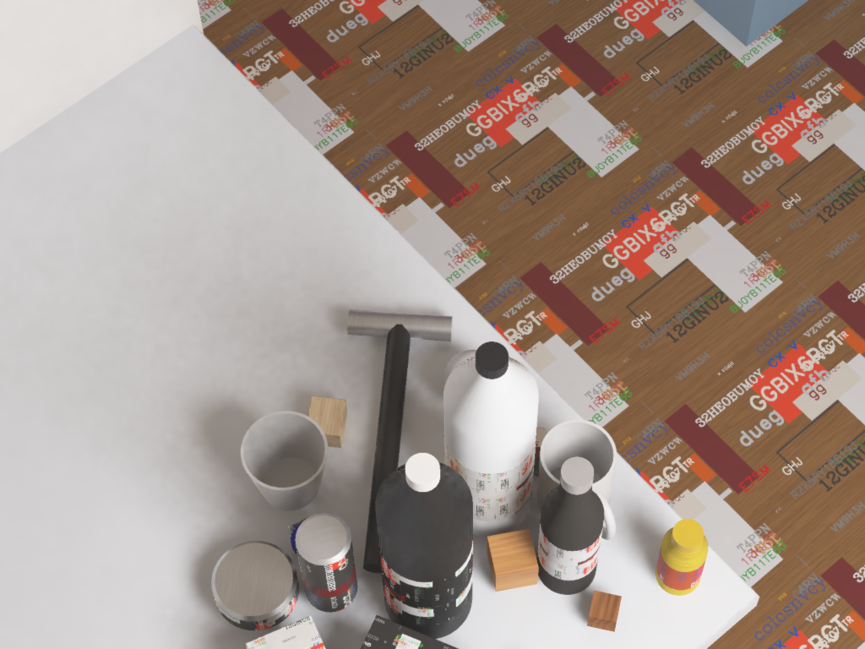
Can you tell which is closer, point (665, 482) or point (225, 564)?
point (225, 564)

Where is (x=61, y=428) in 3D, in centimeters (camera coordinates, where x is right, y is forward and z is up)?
(-38.8, 214.0, -10.9)

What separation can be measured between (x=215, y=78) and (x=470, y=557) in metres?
0.720

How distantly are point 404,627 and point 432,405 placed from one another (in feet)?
0.925

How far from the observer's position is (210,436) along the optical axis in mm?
2133

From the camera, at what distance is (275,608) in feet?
6.577

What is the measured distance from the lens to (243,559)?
6.659 feet

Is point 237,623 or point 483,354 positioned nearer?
point 483,354

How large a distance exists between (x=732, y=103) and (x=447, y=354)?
3.936 ft

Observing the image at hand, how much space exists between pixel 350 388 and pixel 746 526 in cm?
91.7

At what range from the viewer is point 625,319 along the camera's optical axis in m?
3.036

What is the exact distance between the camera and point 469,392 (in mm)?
1853

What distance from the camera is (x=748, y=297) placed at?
305.2 centimetres

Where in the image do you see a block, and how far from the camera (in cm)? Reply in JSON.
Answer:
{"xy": [604, 611], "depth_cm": 200.6}

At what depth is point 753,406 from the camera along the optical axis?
2.965m

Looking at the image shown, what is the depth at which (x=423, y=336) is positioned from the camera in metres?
2.168

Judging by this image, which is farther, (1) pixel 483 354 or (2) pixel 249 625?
(2) pixel 249 625

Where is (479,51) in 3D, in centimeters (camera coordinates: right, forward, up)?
(7.5, 327.3, 43.7)
